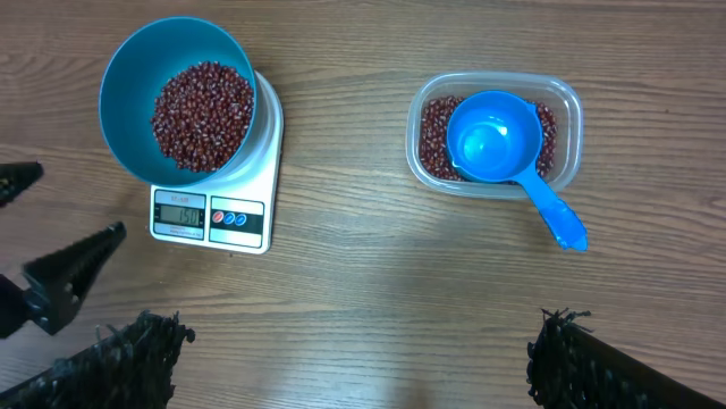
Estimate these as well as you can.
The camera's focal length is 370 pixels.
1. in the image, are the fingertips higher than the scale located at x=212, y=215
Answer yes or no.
no
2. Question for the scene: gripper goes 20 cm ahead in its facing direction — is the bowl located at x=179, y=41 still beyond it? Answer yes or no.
yes
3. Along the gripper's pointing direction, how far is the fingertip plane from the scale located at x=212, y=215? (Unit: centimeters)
31.7 cm
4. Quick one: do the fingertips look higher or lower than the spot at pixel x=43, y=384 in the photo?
higher
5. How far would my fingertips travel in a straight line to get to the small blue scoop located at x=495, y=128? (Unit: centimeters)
34.6 cm
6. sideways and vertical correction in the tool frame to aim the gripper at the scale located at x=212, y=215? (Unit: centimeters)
17.7 cm left / 12.4 cm down
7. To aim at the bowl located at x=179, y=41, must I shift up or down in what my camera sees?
up
